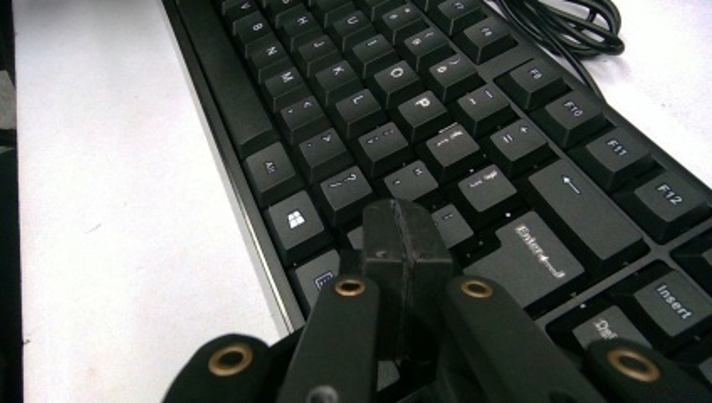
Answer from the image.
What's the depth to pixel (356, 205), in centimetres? 12.0
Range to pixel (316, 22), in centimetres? 16.2
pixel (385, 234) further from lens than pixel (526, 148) no
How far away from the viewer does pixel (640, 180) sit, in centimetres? 10.9
